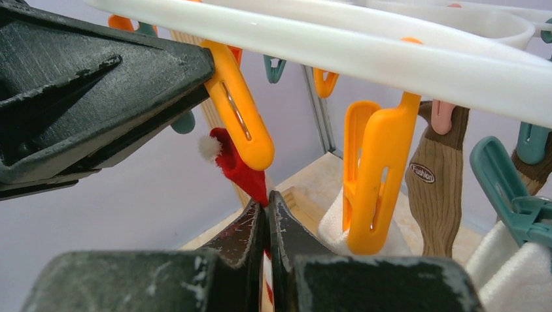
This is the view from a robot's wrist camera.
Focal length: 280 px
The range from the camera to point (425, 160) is 7.8in.
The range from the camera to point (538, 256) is 3.4in.
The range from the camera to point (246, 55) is 26.3in.
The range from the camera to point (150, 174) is 26.3in.
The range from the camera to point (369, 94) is 24.9in.
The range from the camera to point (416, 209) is 8.9in.
